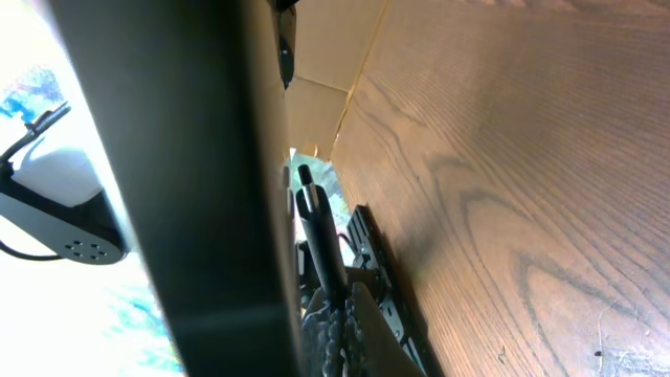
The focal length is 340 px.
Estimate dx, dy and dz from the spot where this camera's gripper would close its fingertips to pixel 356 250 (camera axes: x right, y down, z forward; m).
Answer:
(0.043, 0.078, 0.505)

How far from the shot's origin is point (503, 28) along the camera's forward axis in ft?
1.335

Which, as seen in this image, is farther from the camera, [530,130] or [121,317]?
[121,317]

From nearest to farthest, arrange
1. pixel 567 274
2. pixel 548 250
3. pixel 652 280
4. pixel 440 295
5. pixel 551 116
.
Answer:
pixel 652 280 < pixel 567 274 < pixel 548 250 < pixel 551 116 < pixel 440 295

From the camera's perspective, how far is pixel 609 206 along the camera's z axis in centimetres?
25.2

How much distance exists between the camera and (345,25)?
841 millimetres

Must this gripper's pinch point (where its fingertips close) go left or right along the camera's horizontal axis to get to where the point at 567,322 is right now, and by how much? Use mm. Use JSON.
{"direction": "right", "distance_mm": 185}

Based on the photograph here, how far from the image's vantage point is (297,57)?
0.863 m

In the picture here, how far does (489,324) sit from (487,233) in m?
0.092

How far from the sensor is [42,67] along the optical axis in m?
0.805

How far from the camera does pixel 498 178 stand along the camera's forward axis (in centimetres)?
36.4

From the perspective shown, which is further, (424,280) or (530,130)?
(424,280)

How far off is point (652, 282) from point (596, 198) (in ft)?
0.226

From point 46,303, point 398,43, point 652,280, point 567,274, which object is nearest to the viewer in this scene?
point 652,280

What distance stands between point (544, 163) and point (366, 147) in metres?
0.455

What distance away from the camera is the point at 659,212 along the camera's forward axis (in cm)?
22.3

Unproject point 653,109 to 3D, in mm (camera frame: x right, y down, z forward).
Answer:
(228, -55, 238)

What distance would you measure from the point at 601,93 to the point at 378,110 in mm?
473

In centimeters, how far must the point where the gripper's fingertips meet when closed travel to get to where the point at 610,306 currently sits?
24.9

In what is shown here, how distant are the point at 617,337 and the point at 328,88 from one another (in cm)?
80.5

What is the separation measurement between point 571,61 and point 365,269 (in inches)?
14.05

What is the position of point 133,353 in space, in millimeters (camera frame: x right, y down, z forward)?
(-787, 661, 1333)

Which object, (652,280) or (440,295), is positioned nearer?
(652,280)

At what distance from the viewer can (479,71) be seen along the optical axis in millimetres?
431

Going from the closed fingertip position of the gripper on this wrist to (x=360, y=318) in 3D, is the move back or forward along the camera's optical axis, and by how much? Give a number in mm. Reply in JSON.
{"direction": "back", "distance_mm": 22}

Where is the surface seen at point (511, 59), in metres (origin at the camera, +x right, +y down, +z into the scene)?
(0.204, -0.145, 0.383)

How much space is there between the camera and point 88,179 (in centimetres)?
29.8
